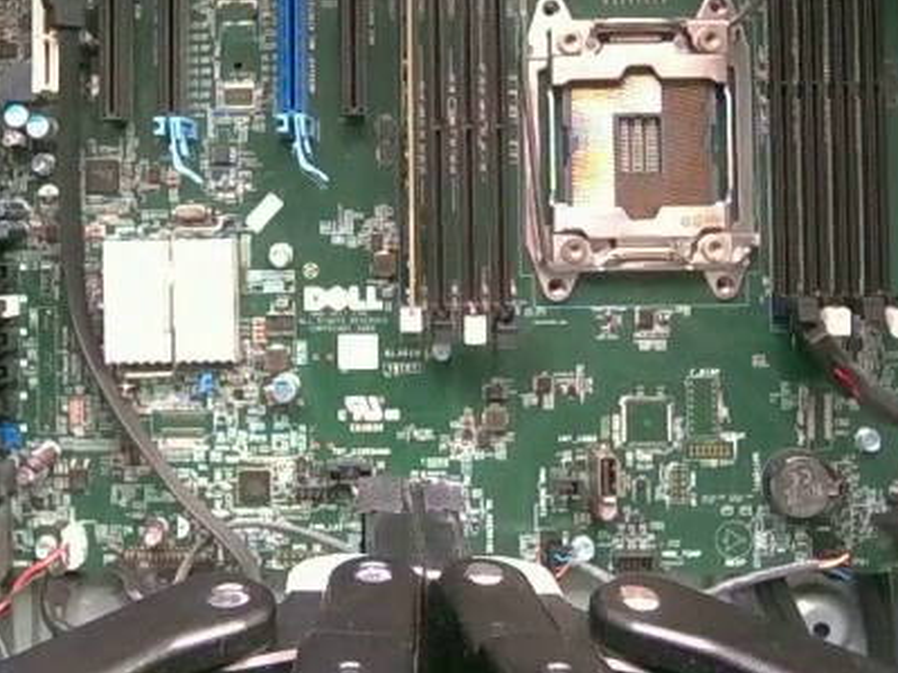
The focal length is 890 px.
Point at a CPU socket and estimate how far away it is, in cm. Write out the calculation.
Pixel: (638, 140)
Opposite edges: (637, 20), (641, 272)
Size in pixels = sqrt((641 - 637)^2 + (272 - 20)^2) = 252 px
Physical size ≈ 8.4 cm
Depth = focal length * physical size / size in pixels = 890 * 8.4 / 252 = 29.7 cm
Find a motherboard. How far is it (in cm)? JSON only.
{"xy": [458, 201], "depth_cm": 29.7}
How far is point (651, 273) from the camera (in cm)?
29.7
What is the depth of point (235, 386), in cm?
30.2
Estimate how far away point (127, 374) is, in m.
0.302
